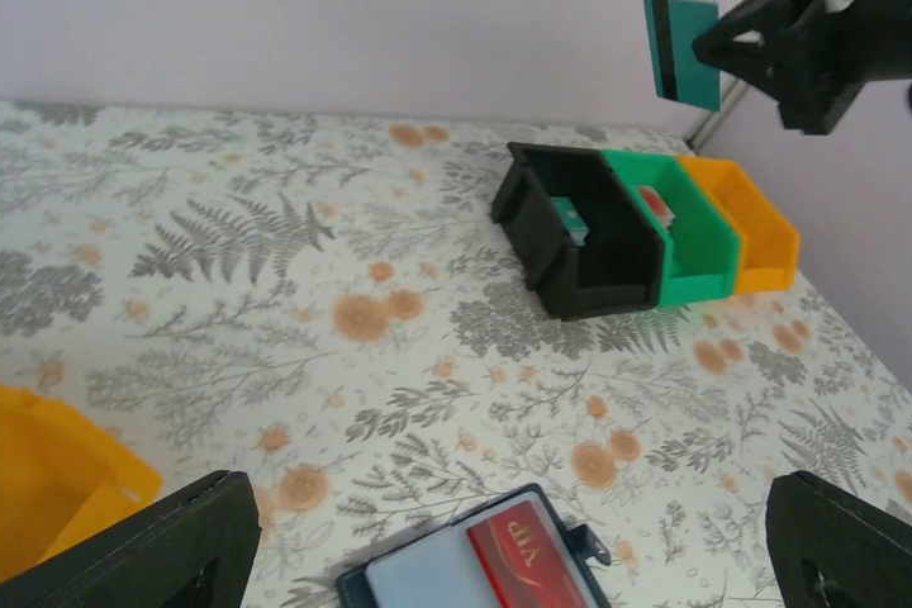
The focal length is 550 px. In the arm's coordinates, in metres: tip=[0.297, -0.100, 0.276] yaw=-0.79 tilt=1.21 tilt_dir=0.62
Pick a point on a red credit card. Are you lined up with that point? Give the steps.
Red credit card: at (528, 573)
Where the gripper would land, going straight down: below the picture
Offset right in the picture ~ 0.117 m
Offset up in the picture ~ 0.068 m
Picture right, in the arm's axes = (cos(yaw), sin(yaw)) = (cos(-0.79), sin(-0.79)) = (0.704, -0.710)
Picture up, in the arm's axes = (-sin(yaw), cos(yaw)) = (0.710, 0.704)
Move = offset right * picture right + offset up * picture up = 0.117 * (0.704, -0.710) + 0.068 * (0.710, 0.704) = (0.131, -0.035) m
Goal = tip + move = (0.297, -0.100) + (0.131, -0.035) = (0.428, -0.135) m
Length of the move = sqrt(0.131**2 + (-0.035)**2) = 0.136 m
Lined up (within 0.02 m)? 0.136 >= 0.02, so no
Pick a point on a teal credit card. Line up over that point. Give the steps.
Teal credit card: at (673, 43)
Where the gripper would land, going straight down: below the picture
Offset right in the picture ~ 0.124 m
Offset up in the picture ~ 0.329 m
Picture right, in the arm's axes = (cos(yaw), sin(yaw)) = (cos(-0.79), sin(-0.79)) = (0.704, -0.710)
Picture up, in the arm's axes = (-sin(yaw), cos(yaw)) = (0.710, 0.704)
Move = offset right * picture right + offset up * picture up = 0.124 * (0.704, -0.710) + 0.329 * (0.710, 0.704) = (0.321, 0.144) m
Goal = tip + move = (0.297, -0.100) + (0.321, 0.144) = (0.618, 0.044) m
Length of the move = sqrt(0.321**2 + 0.144**2) = 0.352 m
Lined up before the move (within 0.02 m)? 0.352 >= 0.02, so no
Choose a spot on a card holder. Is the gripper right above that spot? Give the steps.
Card holder: at (584, 545)
Where the gripper would land, going straight down: below the picture
Offset right in the picture ~ 0.159 m
Offset up in the picture ~ 0.091 m
Picture right, in the arm's axes = (cos(yaw), sin(yaw)) = (cos(-0.79), sin(-0.79)) = (0.704, -0.710)
Picture up, in the arm's axes = (-sin(yaw), cos(yaw)) = (0.710, 0.704)
Move = offset right * picture right + offset up * picture up = 0.159 * (0.704, -0.710) + 0.091 * (0.710, 0.704) = (0.177, -0.049) m
Goal = tip + move = (0.297, -0.100) + (0.177, -0.049) = (0.474, -0.149) m
Length of the move = sqrt(0.177**2 + (-0.049)**2) = 0.184 m
Lined up (within 0.02 m)? 0.184 >= 0.02, so no
